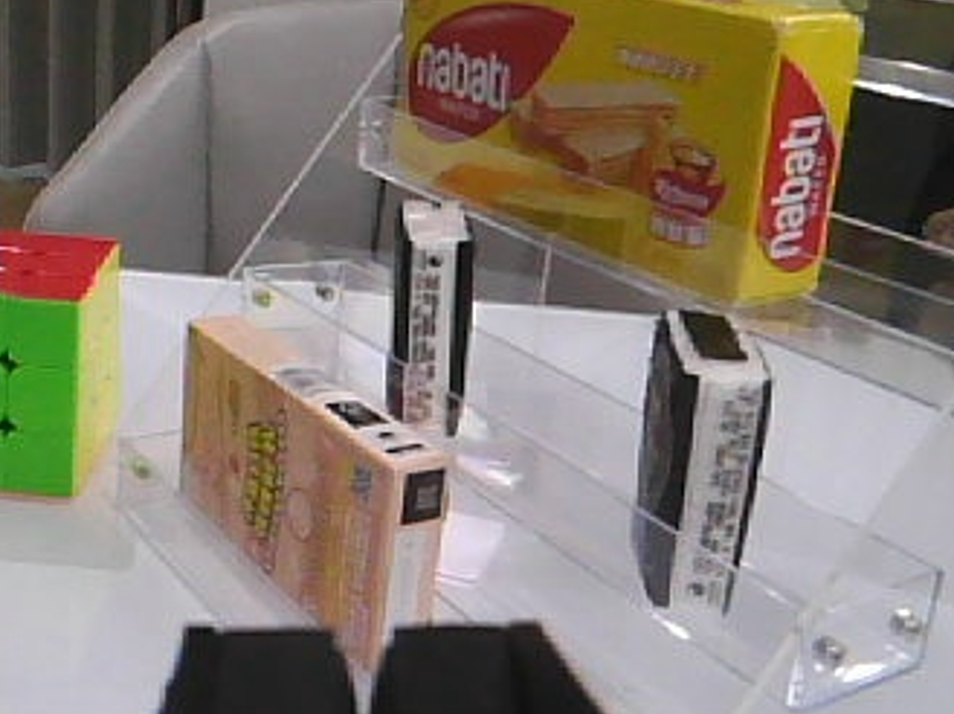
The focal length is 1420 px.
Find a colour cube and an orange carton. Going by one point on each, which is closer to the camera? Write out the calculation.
Colour cube: at (10, 407), depth ≈ 59.1 cm
Orange carton: at (648, 120), depth ≈ 46.3 cm
Depths: 46.3 < 59.1
Closer: orange carton
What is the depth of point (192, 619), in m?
0.53
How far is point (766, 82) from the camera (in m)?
0.42
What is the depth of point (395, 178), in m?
0.59
